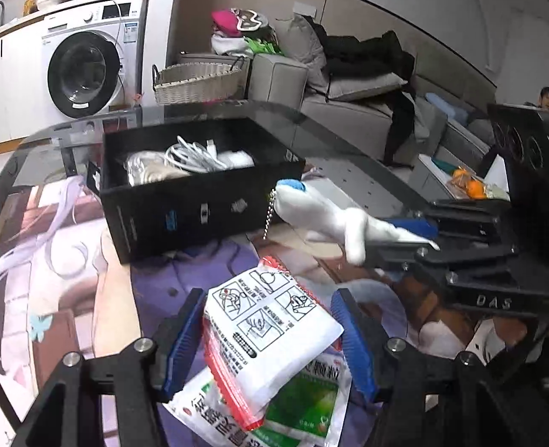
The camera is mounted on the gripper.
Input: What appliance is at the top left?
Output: It is a front-loading washing machine.
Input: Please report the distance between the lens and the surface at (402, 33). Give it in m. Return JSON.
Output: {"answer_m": 1.65}
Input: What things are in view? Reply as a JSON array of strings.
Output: ["black box", "white cables", "snack packets", "robot grippers", "table", "washing machine", "wicker basket", "sofa", "cushions", "orange fruit"]
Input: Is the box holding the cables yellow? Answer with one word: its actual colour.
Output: Black
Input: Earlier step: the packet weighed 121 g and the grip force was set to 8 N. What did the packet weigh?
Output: The packet weighed 121 g.
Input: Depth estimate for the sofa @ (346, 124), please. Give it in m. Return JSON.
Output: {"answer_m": 1.36}
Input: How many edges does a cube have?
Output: A cube has 12 edges.
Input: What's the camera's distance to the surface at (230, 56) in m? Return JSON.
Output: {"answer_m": 1.30}
